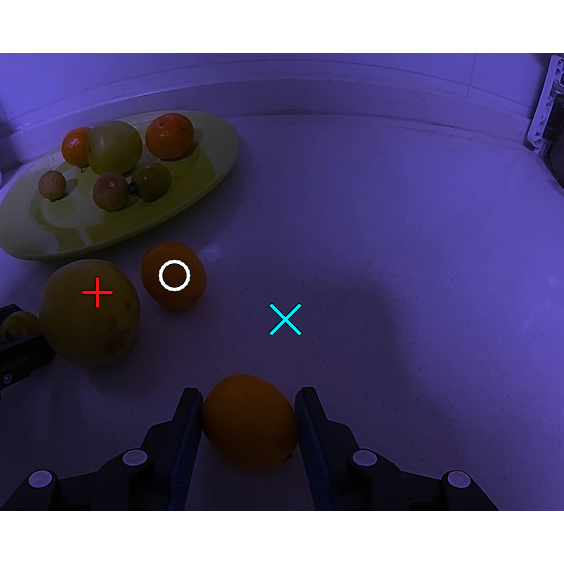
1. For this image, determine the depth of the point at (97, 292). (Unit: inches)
Approximately 4.7 inches
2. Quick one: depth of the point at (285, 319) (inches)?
Approximately 6.5 inches
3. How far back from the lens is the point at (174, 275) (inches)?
Approximately 5.9 inches
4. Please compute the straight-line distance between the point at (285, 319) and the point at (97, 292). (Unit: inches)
Approximately 3.6 inches
